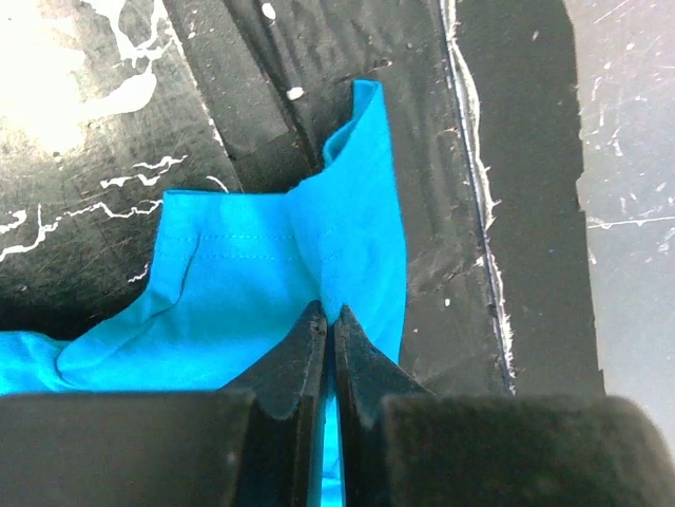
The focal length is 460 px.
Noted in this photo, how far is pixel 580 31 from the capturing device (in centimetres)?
18.5

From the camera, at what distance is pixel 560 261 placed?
0.223 m

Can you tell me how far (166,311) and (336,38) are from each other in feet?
0.365

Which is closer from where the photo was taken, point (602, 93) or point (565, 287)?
point (602, 93)

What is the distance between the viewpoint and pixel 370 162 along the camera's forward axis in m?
0.147

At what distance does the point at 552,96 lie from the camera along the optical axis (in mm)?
190

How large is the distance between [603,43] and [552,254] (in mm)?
93

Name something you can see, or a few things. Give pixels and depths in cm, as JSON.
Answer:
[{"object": "garment", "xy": [246, 285], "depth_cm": 15.8}]

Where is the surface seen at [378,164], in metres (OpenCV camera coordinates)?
(0.013, -0.029, 0.149)

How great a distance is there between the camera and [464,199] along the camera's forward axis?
0.195 meters

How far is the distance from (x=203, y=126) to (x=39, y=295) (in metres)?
0.078

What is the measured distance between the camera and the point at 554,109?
193 mm

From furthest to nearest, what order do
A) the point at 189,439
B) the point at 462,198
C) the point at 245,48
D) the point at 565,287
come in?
the point at 565,287, the point at 462,198, the point at 245,48, the point at 189,439

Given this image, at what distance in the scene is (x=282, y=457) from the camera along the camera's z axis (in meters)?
0.050

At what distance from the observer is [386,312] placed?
0.534 ft

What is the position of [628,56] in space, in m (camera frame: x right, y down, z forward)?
(0.126, -0.085, 0.197)

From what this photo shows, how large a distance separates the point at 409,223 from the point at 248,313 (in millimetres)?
77

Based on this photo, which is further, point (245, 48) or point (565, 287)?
point (565, 287)
